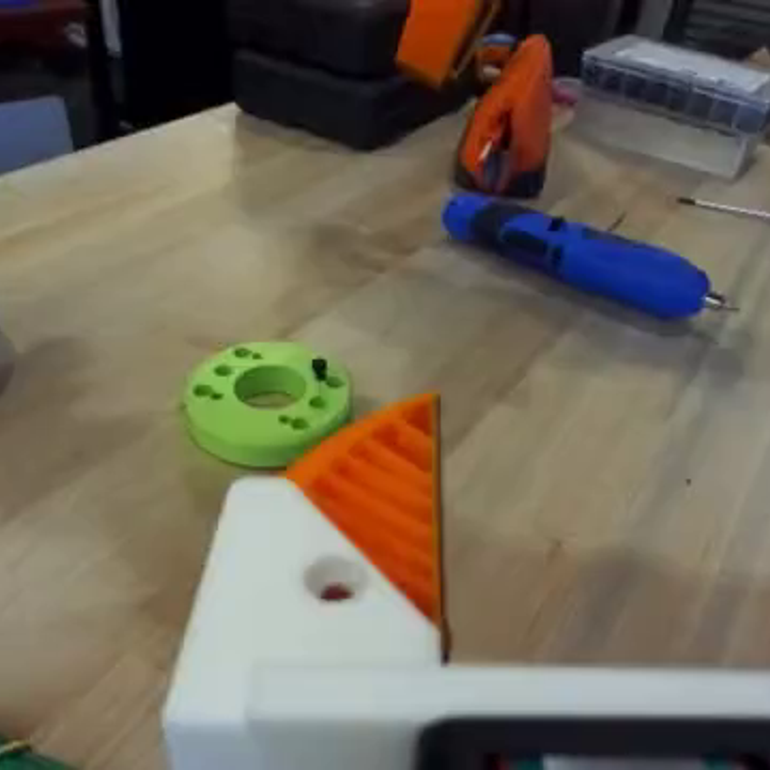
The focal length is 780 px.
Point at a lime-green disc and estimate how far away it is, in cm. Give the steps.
Pixel: (266, 392)
Edge pixels: (185, 405), (349, 405)
Apparent size = 349 - 185 = 164 px
Actual size ≈ 8.4 cm
Depth = focal length · actual size / apparent size = 780 · 8.4 / 164 = 40.0 cm
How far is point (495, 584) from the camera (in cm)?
35.5
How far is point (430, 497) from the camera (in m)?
0.163
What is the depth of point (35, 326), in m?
0.469
